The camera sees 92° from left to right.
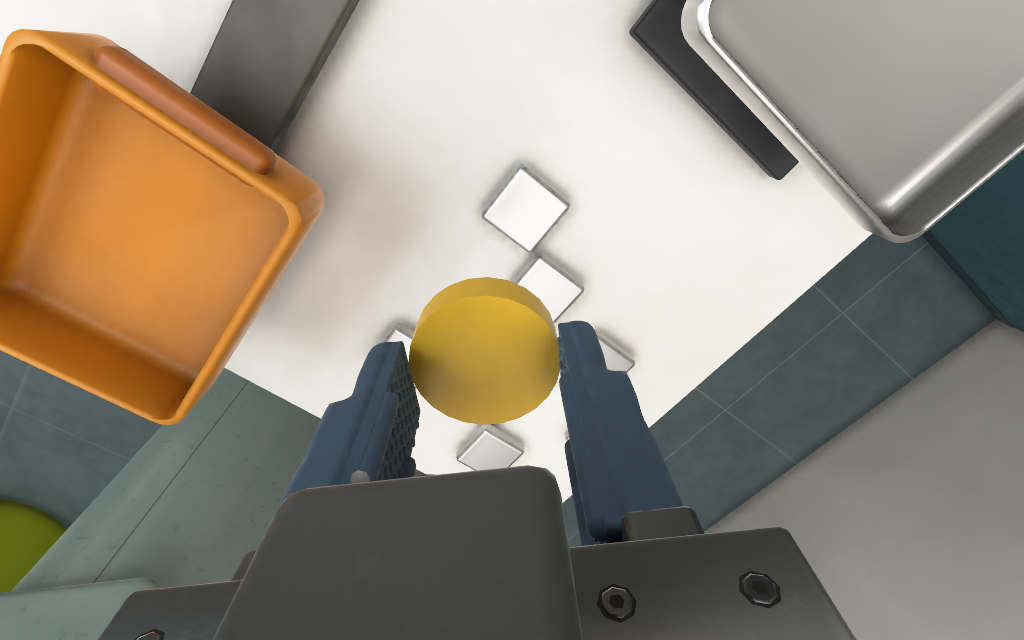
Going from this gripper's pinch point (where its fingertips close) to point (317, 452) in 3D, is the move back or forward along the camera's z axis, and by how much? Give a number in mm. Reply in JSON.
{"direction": "back", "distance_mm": 49}

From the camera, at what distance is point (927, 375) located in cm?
138.3

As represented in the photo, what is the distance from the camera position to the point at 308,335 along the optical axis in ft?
1.004

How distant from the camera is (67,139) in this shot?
0.195 metres

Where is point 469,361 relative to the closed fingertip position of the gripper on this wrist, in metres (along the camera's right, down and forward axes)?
(-0.005, -0.003, -0.003)

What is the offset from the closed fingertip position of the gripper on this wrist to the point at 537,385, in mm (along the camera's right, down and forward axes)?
(16, 6, 2)

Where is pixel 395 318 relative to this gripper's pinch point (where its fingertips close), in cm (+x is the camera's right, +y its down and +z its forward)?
(-6.3, -1.7, 14.5)

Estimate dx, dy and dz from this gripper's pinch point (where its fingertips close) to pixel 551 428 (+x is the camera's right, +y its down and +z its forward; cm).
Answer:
(3.6, 6.1, 18.9)

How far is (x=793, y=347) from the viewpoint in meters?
1.344

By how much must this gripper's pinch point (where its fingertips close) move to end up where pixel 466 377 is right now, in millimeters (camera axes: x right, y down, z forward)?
(-6, 3, 0)

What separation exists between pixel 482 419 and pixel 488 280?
4.7 cm

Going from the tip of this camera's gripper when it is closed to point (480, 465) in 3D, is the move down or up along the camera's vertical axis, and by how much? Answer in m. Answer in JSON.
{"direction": "down", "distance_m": 0.087}

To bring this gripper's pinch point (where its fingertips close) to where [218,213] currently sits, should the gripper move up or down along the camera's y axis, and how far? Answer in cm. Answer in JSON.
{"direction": "up", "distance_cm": 6.1}

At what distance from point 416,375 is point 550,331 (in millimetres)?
45

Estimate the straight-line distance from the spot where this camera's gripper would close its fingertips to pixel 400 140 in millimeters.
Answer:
154

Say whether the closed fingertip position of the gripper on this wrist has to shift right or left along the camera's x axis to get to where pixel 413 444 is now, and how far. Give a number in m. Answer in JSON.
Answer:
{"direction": "left", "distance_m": 0.021}

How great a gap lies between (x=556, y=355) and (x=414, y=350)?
44mm

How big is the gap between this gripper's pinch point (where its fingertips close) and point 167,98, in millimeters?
140

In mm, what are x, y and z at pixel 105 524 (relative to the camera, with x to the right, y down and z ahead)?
(-501, 252, 607)

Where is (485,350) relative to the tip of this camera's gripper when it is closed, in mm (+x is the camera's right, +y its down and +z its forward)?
(0, -6, -4)
